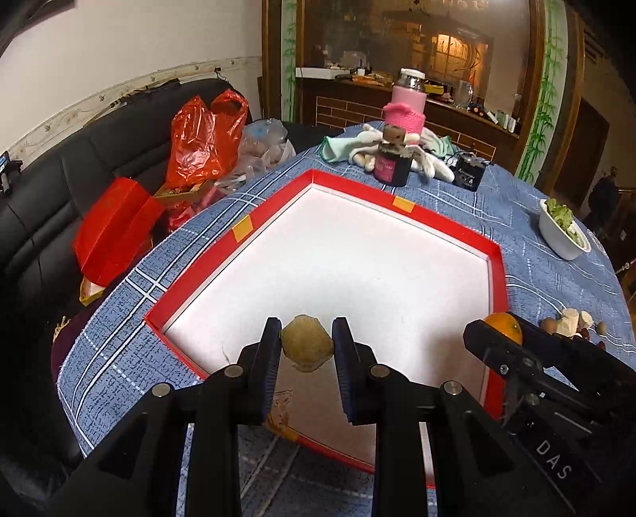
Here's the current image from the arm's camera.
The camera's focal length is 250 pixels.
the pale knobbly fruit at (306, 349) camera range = 10.7 cm
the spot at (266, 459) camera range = 11.4 cm
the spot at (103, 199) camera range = 57.7 cm
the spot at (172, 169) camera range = 67.0 cm
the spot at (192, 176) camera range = 68.9 cm
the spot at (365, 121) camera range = 106.1 cm
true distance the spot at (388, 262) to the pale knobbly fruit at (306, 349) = 15.3 cm
